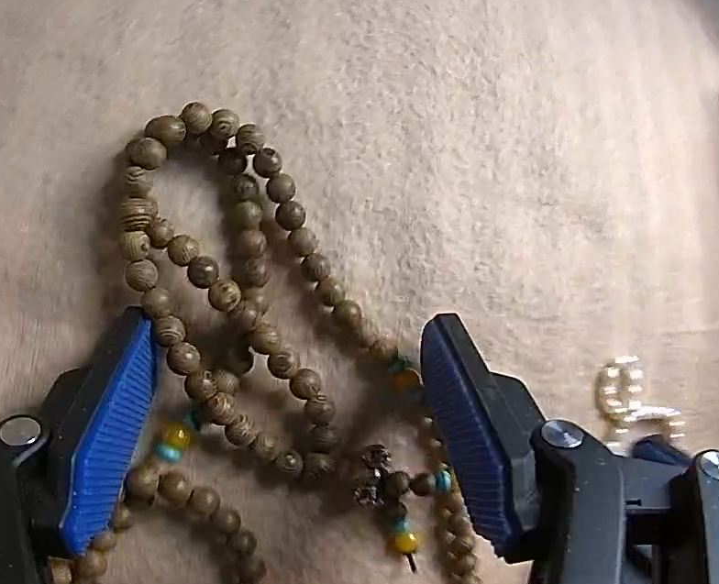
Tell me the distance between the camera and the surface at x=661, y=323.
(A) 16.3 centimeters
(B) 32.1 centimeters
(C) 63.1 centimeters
A

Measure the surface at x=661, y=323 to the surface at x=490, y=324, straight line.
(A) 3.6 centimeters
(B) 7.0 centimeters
B

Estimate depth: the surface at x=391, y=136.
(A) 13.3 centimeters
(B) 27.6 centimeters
A

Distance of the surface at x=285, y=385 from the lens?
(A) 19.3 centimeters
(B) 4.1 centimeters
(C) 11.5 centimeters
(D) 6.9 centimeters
C

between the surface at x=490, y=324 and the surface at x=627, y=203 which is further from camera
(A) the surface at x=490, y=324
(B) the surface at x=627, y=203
B

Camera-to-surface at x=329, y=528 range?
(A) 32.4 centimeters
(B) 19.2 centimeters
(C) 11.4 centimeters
C

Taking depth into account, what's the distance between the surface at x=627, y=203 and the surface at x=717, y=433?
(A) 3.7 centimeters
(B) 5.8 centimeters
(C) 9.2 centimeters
C

